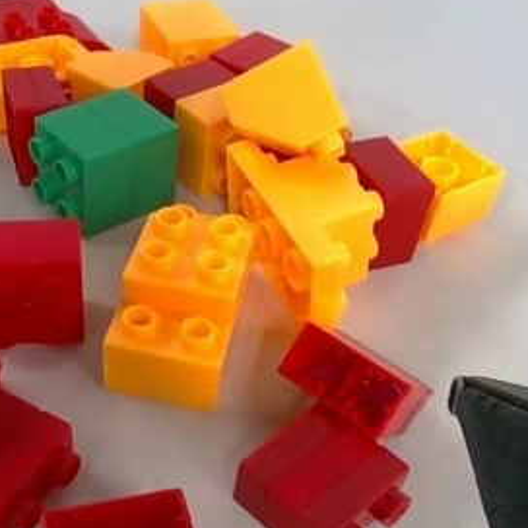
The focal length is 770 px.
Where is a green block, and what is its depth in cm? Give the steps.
Position in the image: (103, 152)
Opposite edges: (33, 185), (177, 139)
Span in pixels = √((177 - 33)² + (185 - 139)²) = 151 px
Actual span ≈ 4.9 cm
Depth = focal length × actual span / span in pixels = 770 × 4.9 / 151 = 25.0 cm
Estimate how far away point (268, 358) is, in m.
0.217
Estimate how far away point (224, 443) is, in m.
0.198
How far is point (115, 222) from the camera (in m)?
0.250
